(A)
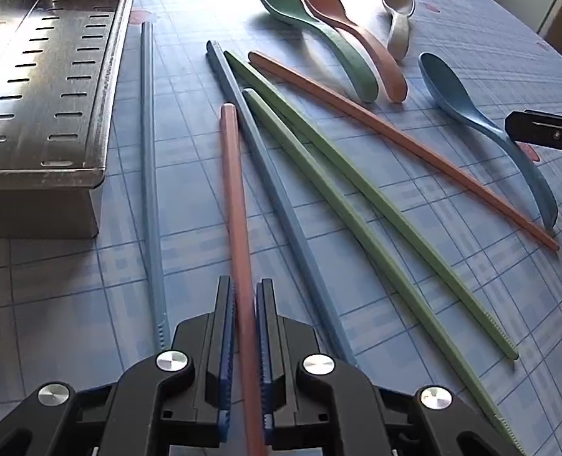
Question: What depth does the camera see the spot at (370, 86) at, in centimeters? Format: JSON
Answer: {"value_cm": 21.6}

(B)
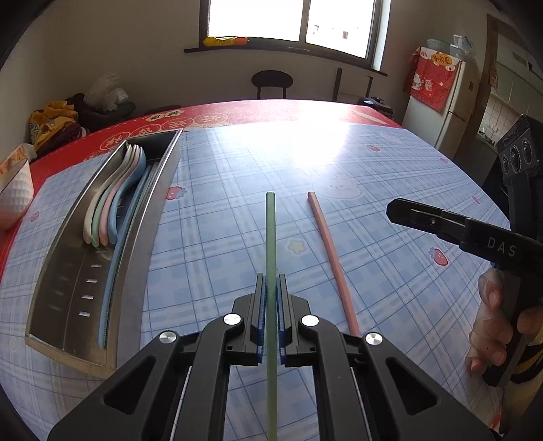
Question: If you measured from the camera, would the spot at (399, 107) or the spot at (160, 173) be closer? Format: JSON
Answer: {"value": "spot at (160, 173)"}

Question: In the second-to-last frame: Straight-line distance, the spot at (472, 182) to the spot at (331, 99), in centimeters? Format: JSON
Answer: {"value_cm": 9.4}

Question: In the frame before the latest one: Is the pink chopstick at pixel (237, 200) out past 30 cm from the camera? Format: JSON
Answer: {"value": false}

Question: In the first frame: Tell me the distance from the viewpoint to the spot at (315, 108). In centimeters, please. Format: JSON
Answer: {"value_cm": 20.6}

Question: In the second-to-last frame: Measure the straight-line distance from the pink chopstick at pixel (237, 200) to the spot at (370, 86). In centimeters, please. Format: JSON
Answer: {"value_cm": 12.0}

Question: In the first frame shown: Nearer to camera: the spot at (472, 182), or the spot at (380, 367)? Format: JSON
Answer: {"value": "spot at (380, 367)"}

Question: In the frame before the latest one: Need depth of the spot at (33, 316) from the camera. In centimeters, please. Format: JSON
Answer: {"value_cm": 10.8}

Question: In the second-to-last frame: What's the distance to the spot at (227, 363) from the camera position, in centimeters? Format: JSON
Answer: {"value_cm": 8.2}

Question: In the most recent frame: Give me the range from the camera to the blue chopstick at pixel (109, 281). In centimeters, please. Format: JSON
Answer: {"value_cm": 12.9}

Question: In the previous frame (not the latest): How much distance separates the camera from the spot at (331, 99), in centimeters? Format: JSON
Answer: {"value_cm": 20.9}

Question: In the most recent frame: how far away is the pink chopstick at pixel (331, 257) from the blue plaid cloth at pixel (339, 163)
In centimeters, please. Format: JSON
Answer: {"value_cm": 17.5}

